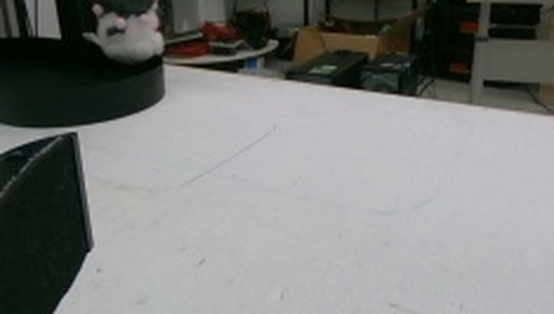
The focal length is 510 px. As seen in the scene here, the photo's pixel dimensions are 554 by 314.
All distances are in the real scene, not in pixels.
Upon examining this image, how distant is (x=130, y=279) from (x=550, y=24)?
8.475 ft

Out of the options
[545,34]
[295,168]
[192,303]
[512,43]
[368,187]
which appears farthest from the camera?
[545,34]

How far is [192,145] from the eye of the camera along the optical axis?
35.9 cm

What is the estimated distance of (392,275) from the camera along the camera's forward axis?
0.22m

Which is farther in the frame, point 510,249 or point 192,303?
point 510,249

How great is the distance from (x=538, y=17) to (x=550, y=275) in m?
2.63

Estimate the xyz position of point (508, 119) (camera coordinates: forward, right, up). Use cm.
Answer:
(38.9, 17.6, 2.9)

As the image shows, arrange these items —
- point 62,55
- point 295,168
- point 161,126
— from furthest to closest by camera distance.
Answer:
point 62,55
point 161,126
point 295,168

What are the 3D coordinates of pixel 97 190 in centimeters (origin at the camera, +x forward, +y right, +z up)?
(29.9, -10.4, -1.9)

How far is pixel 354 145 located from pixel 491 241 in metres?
0.13

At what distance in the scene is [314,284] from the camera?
21.5cm

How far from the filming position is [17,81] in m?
0.53

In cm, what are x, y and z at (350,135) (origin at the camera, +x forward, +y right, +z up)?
(36.7, 5.2, 1.6)

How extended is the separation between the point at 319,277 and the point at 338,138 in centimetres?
16.1

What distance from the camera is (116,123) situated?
40.4cm

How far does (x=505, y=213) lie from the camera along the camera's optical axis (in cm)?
26.2

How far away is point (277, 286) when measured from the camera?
8.44 inches

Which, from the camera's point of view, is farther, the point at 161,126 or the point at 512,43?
the point at 512,43

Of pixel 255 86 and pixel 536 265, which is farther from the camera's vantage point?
pixel 255 86

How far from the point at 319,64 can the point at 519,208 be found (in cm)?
154.7

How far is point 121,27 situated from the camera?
457 millimetres

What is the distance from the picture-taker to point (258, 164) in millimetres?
326

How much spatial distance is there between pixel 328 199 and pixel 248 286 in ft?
0.28
